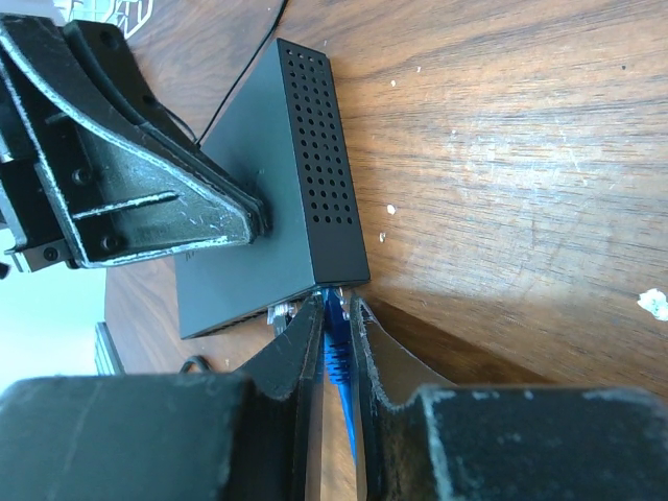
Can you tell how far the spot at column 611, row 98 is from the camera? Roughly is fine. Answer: Approx. 91 mm
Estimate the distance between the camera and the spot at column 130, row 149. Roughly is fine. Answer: Approx. 154 mm
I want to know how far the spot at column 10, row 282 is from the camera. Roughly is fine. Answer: Approx. 631 mm
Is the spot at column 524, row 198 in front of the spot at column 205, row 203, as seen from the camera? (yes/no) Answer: Yes
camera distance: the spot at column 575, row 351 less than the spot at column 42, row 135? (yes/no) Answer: Yes
